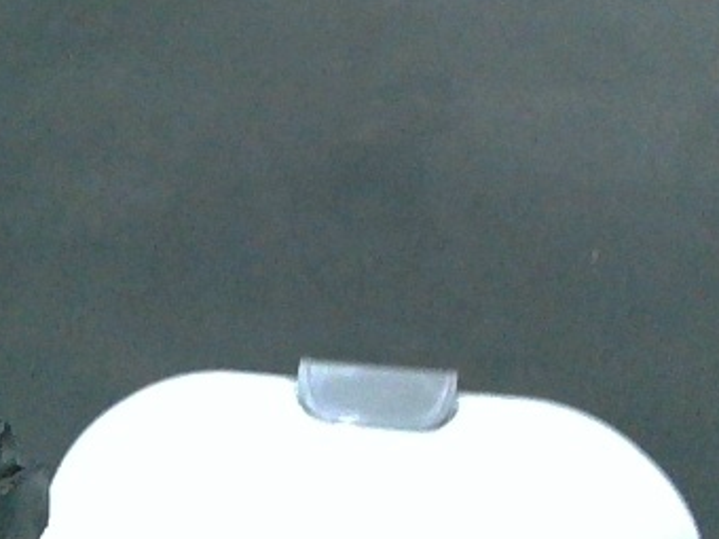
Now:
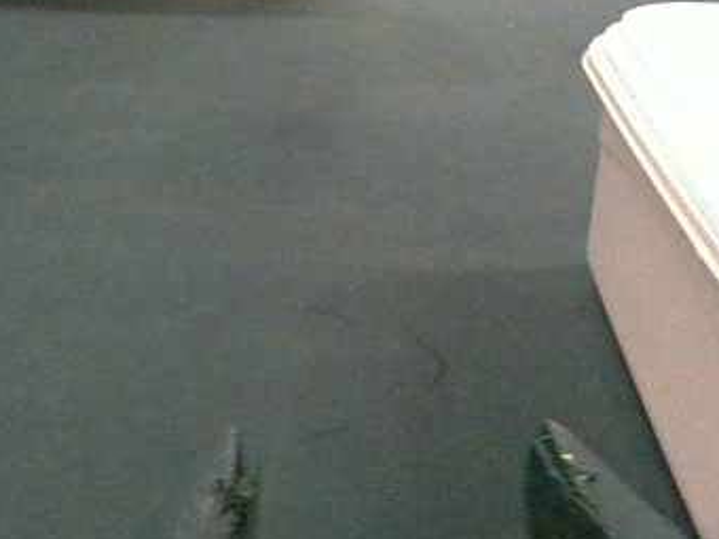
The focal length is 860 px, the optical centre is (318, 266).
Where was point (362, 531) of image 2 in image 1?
out of view
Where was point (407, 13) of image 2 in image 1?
out of view
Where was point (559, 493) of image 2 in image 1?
on the gripper
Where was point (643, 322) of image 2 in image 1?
out of view
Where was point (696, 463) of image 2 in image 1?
out of view
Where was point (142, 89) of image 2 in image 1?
[139, 89]
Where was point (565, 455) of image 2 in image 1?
on the gripper
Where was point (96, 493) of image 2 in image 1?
out of view
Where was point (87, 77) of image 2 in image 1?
[66, 60]
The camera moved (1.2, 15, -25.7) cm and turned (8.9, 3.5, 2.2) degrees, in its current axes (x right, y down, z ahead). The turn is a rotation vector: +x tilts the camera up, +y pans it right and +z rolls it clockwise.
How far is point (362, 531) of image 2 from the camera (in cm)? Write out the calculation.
Same point in image 1: out of view, so can't triangulate
Depth ≈ 37.0 cm
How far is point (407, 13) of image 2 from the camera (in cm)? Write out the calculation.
Same point in image 1: out of view, so can't triangulate
Depth ≈ 111.1 cm
